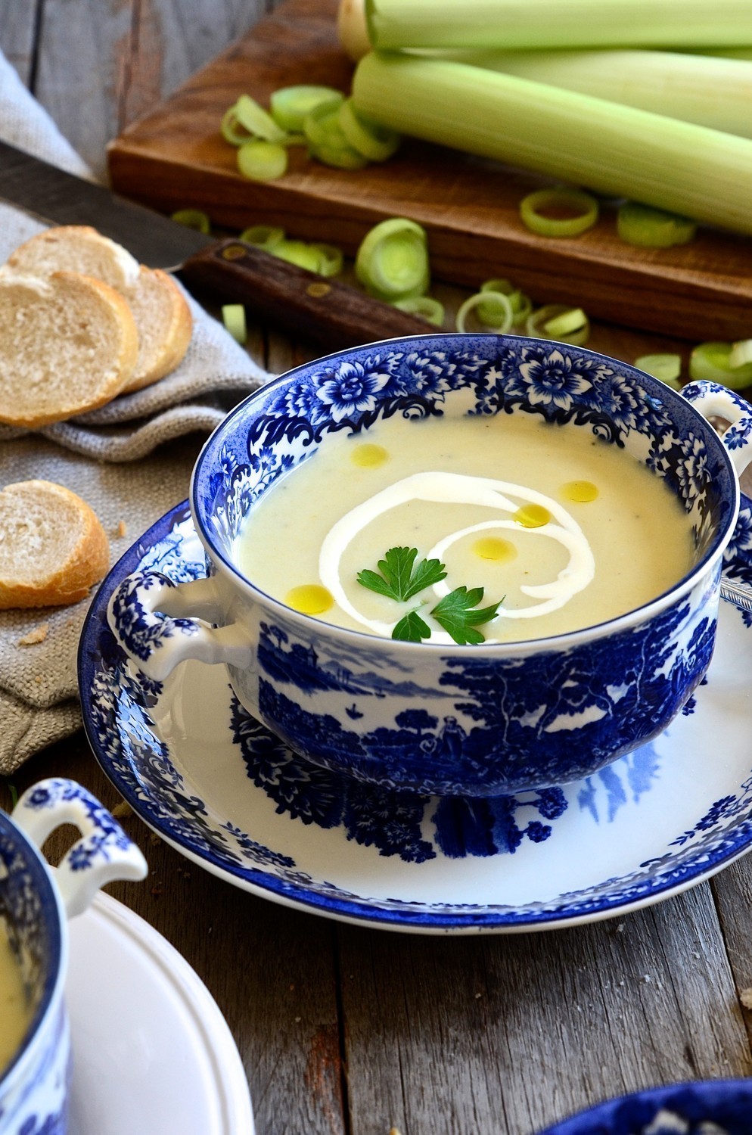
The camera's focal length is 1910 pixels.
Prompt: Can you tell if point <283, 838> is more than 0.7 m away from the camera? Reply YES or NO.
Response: NO

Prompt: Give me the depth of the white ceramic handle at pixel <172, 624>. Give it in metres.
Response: Approx. 0.384 m

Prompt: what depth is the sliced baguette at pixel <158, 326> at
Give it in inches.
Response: Approx. 22.2 in

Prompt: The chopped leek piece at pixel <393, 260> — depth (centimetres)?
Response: Approx. 60.8 cm

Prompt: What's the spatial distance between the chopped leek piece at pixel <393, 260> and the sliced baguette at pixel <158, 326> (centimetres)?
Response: Approx. 8.7 cm

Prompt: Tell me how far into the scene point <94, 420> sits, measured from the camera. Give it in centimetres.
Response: Approx. 54.9 cm

